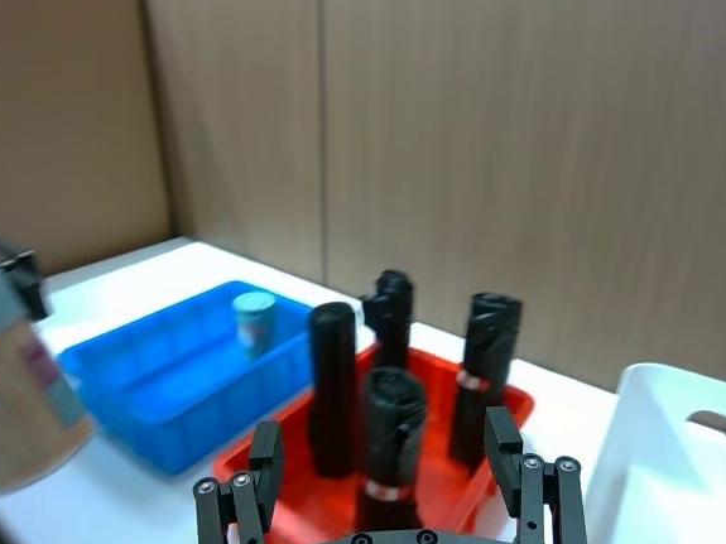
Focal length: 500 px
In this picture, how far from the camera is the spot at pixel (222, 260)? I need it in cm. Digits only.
89.7

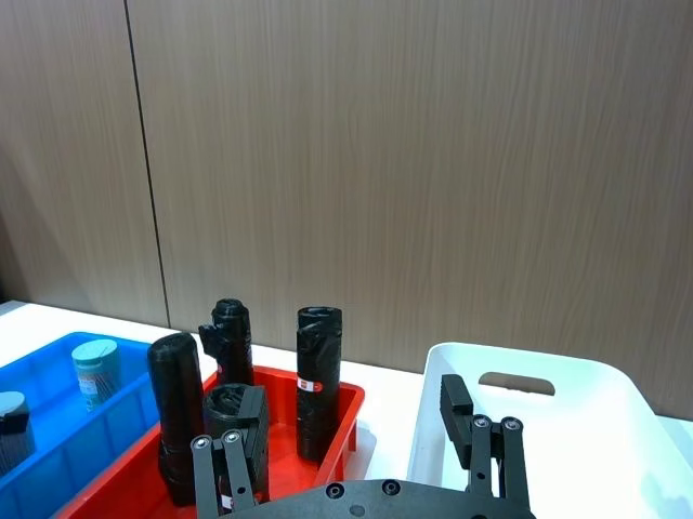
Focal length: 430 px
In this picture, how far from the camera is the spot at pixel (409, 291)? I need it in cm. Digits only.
58.8

